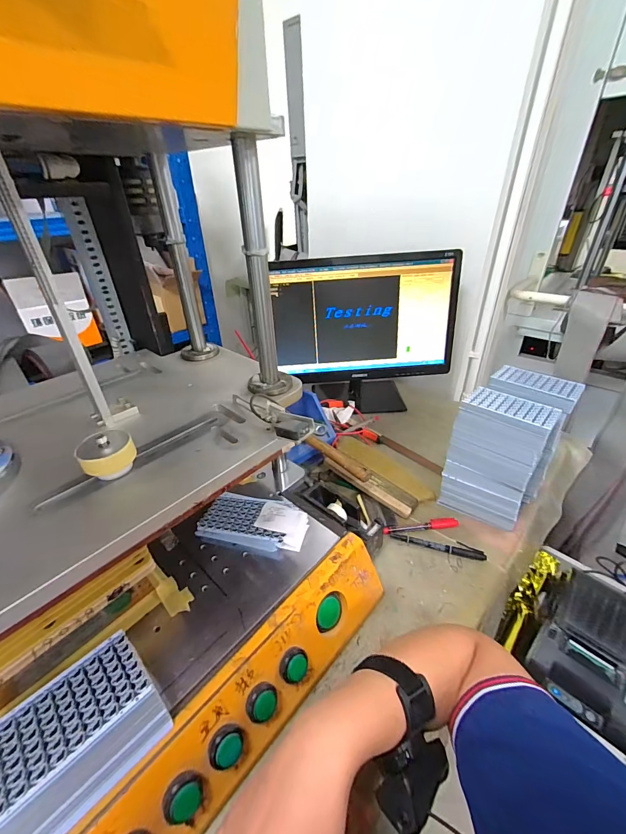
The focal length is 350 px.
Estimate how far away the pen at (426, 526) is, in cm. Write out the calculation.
Edge pixels: (383, 531), (459, 522)
Actual span across the line of sight: about 12.3 cm
Span in pixels = sqrt((459 - 383)^2 + (531 - 522)^2) = 77 px
Distance from the camera = focal length * actual span / span in pixels = 350 * 12.3 / 77 = 55.9 cm
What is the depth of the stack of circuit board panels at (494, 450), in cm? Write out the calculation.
Edge pixels: (517, 397), (477, 520)
Actual span across the line of sight: about 20.1 cm
Span in pixels = sqrt((517 - 477)^2 + (520 - 397)^2) = 129 px
Distance from the camera = focal length * actual span / span in pixels = 350 * 20.1 / 129 = 54.5 cm
